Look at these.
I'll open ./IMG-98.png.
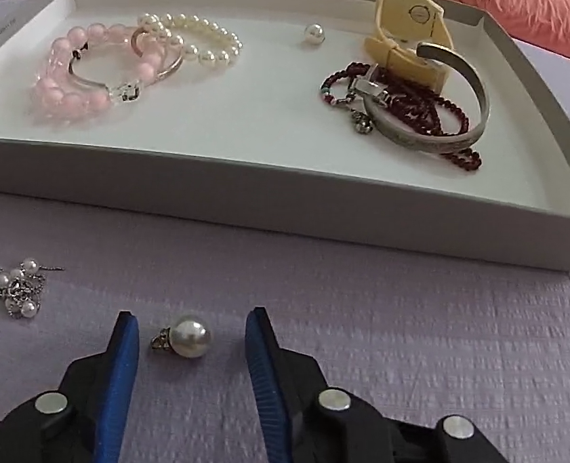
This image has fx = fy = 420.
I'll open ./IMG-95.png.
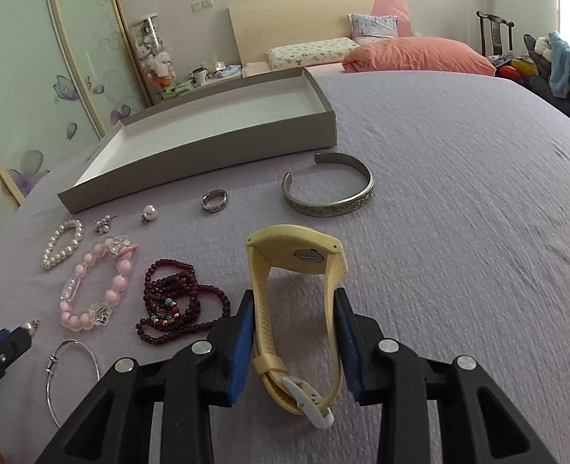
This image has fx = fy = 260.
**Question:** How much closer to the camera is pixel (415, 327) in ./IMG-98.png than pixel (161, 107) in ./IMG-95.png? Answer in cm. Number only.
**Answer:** 23

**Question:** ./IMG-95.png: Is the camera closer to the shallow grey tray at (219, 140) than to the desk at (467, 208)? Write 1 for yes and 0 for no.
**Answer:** 0

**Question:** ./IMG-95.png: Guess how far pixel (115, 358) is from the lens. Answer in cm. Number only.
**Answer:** 12

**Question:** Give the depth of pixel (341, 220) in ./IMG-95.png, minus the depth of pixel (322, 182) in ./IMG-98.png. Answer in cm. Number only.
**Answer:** 4

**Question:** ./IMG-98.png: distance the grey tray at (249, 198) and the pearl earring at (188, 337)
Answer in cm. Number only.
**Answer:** 5

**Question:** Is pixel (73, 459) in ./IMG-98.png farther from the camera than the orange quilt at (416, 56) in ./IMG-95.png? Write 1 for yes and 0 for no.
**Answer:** 0

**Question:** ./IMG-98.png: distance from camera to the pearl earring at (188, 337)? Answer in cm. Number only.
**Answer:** 12

